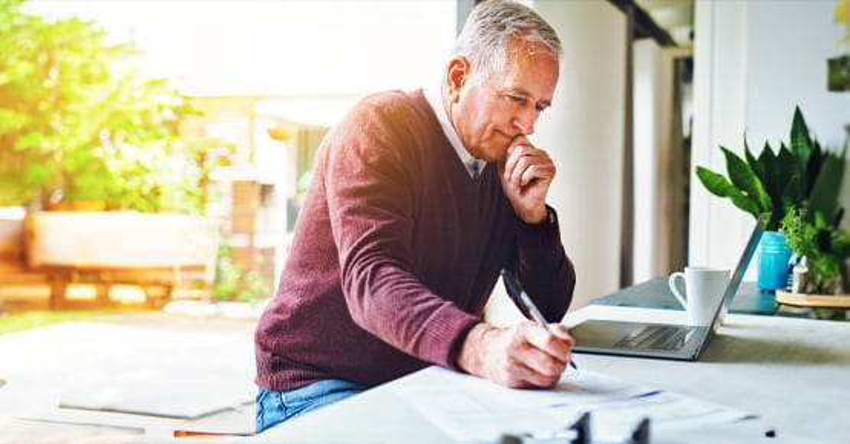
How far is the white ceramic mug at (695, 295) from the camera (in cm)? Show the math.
Edges: (668, 278), (730, 278)
Real size: about 11.9 cm
Apparent size = 730 - 668 = 62 px
Focal length: about 760 px
Depth = focal length * real size / apparent size = 760 * 11.9 / 62 = 145.9 cm
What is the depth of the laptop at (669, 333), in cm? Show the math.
Edges: (569, 332), (770, 214)
Real size: about 39.9 cm
Apparent size = sqrt((770 - 569)^2 + (332 - 214)^2) = 233 px
Depth = focal length * real size / apparent size = 760 * 39.9 / 233 = 130.1 cm
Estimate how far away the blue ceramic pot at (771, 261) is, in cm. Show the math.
Edges: (773, 231), (771, 292)
Real size: about 17.6 cm
Apparent size = sqrt((773 - 771)^2 + (292 - 231)^2) = 61 px
Depth = focal length * real size / apparent size = 760 * 17.6 / 61 = 219.3 cm
